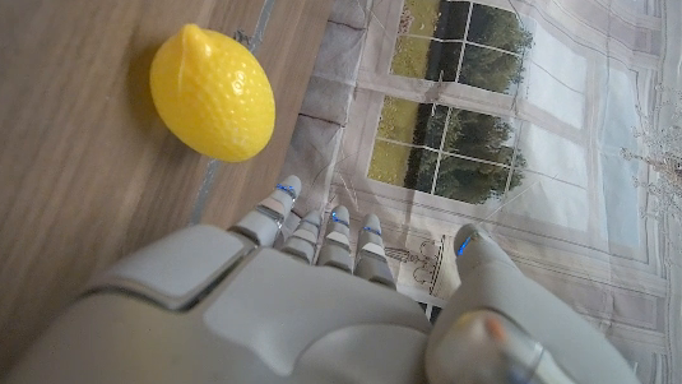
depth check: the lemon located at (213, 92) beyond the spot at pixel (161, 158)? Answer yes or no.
No.
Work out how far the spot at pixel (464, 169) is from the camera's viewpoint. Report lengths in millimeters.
504 millimeters.
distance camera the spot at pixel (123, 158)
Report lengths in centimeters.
14.5 centimeters.
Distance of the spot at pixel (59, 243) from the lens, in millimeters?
122 millimeters.
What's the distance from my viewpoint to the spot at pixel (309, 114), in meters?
0.532 meters.
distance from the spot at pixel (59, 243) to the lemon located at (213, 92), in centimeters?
8.7 centimeters.
